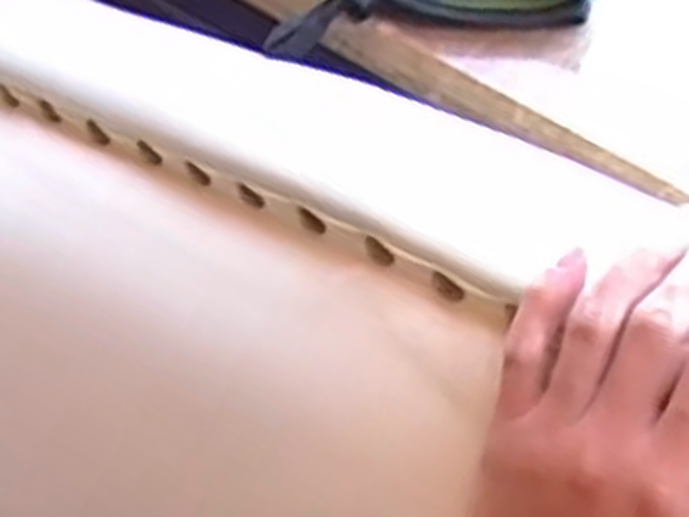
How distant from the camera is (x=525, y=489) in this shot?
389mm

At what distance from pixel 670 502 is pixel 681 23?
0.221 m

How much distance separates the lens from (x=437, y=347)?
431 millimetres

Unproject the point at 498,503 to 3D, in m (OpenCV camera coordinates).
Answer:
(0.051, 0.080, 0.403)

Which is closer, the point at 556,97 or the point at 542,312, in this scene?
the point at 542,312

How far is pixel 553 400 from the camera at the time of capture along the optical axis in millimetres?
386

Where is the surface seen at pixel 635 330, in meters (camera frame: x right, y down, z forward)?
(0.089, 0.022, 0.371)

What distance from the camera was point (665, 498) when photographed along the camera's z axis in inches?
14.30

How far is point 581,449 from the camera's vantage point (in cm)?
37.6

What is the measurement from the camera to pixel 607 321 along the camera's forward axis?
37.4cm

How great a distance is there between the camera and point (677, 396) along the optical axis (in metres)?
0.365

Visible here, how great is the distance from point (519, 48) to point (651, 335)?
171 millimetres

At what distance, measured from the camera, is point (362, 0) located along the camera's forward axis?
1.664ft

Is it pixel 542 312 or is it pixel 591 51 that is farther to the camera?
pixel 591 51

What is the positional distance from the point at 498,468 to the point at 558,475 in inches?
0.98

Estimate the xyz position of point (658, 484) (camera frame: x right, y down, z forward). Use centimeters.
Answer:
(9.4, 6.7, 36.3)

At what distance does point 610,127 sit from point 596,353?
131 millimetres

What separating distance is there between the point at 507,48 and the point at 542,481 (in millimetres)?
193

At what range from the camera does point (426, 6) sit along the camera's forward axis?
0.503 metres

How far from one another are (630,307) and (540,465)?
5.7cm
